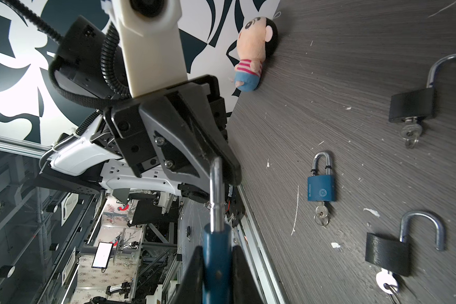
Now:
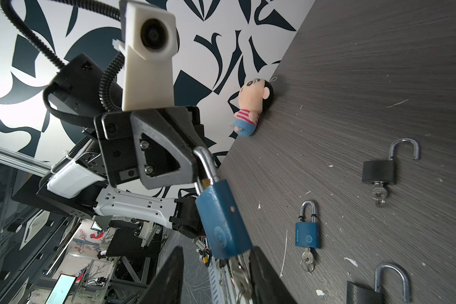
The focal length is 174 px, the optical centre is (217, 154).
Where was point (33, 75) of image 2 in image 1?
[13, 55]
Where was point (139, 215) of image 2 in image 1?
[148, 186]
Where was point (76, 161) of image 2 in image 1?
moved
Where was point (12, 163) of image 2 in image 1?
[22, 152]
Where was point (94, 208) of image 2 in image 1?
[100, 183]
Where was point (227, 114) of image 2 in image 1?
[226, 69]
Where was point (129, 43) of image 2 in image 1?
moved
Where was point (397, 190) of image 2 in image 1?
[437, 124]
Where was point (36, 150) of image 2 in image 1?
[40, 136]
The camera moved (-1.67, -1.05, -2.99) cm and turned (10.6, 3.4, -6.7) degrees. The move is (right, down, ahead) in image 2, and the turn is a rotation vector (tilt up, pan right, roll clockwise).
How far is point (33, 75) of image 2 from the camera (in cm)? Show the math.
Match in image 1: (13, 55)
Lens distortion: small, but non-square pixels can throw off triangulation
Estimated depth ≈ 55.3 cm
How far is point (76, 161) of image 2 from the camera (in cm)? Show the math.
Match in image 1: it moved, so can't triangulate
Estimated depth ≈ 31.7 cm
